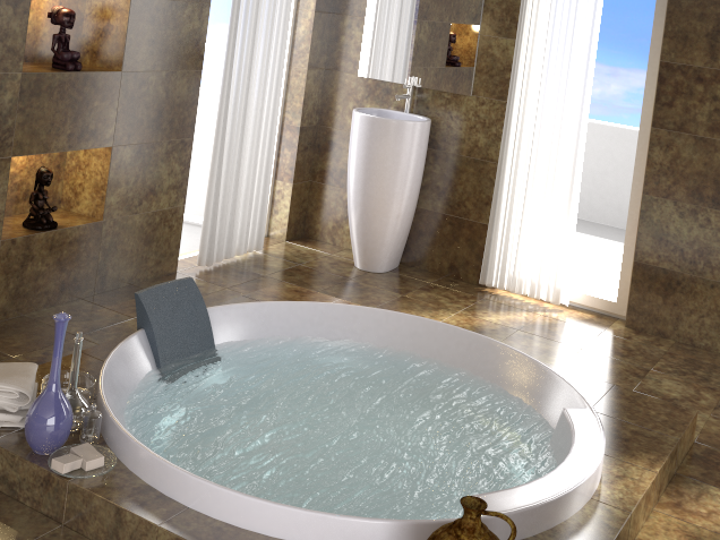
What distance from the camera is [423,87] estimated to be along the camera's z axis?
5759 mm

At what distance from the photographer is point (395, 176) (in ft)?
18.2

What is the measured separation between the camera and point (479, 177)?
224 inches

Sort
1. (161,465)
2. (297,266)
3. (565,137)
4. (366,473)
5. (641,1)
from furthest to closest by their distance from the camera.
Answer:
(641,1) → (297,266) → (565,137) → (366,473) → (161,465)

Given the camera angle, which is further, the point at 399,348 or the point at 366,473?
the point at 399,348

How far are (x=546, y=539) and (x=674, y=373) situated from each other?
2047mm

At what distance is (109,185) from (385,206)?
5.23 feet

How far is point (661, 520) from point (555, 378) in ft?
2.25

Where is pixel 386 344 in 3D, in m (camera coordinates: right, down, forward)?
(0.12, 0.31, 4.47)

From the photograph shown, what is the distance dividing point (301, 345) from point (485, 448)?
39.3 inches

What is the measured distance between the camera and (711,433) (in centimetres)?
425

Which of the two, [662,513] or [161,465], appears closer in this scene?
[161,465]

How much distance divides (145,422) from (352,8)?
3236mm

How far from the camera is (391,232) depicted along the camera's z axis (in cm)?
569

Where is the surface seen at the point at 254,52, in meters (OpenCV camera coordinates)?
(-0.59, -1.18, 5.34)

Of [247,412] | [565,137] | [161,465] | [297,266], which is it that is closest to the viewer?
[161,465]

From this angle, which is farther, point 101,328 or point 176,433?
point 101,328

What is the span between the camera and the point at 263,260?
18.9 feet

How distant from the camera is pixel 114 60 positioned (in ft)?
15.1

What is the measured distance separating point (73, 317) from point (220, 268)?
3.59 ft

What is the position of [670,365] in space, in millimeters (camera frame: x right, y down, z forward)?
(1494, 439, 4956)

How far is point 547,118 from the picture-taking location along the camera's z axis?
539 cm

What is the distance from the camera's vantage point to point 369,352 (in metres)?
4.38
